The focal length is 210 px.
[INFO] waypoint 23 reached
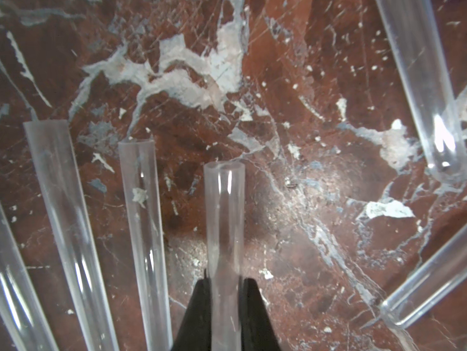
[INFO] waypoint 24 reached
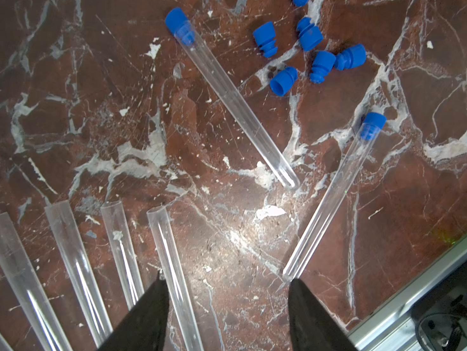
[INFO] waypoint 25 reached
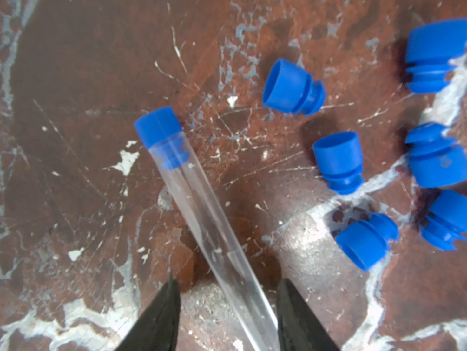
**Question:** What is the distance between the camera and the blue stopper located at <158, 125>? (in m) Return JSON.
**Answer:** {"value_m": 0.077}

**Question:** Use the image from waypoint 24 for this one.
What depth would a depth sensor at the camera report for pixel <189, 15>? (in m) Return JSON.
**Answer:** {"value_m": 0.162}

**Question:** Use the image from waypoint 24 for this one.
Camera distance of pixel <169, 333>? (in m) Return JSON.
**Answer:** {"value_m": 0.198}

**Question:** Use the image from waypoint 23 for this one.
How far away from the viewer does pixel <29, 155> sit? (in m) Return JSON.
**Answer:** {"value_m": 0.101}

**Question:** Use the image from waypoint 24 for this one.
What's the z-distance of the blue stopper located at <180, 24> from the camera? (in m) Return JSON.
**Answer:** {"value_m": 0.151}

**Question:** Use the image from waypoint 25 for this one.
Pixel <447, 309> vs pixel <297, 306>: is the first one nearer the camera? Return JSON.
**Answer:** {"value": false}

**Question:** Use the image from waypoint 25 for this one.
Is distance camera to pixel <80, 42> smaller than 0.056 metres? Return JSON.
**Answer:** {"value": false}

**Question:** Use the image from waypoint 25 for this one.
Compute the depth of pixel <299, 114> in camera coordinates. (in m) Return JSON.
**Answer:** {"value_m": 0.088}

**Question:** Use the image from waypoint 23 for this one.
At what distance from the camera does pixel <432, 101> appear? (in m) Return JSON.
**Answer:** {"value_m": 0.104}

